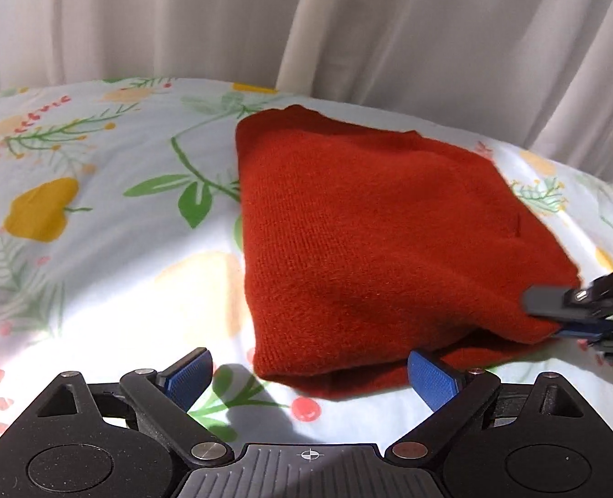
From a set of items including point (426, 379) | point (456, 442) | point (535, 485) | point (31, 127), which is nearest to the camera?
point (535, 485)

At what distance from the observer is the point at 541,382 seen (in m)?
0.076

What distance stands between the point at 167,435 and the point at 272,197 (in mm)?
148

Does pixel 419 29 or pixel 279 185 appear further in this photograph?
pixel 419 29

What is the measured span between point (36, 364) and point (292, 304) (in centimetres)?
14.5

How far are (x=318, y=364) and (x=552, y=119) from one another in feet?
2.122

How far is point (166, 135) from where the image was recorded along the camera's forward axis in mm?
306

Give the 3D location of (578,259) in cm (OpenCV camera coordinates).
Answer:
(30.0, 0.7, 29.1)

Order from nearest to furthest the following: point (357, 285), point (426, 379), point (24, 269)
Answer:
point (426, 379), point (357, 285), point (24, 269)

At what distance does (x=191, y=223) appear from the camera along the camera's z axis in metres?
0.229

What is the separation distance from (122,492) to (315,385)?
4.93 inches

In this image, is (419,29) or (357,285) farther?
(419,29)

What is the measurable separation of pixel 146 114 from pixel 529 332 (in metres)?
0.404

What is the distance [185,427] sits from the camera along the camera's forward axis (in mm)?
67

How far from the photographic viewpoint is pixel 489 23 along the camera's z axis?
384 millimetres

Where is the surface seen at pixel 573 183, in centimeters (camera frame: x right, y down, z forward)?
(44.7, -11.9, 43.8)

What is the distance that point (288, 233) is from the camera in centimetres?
17.0

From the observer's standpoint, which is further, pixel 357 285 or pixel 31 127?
pixel 31 127

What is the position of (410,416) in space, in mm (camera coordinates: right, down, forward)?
(53, 85, 155)

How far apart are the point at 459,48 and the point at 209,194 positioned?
445mm

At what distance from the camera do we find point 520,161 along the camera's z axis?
1.429 ft

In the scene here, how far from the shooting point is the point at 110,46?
0.375 meters

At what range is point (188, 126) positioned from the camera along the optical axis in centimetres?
32.4
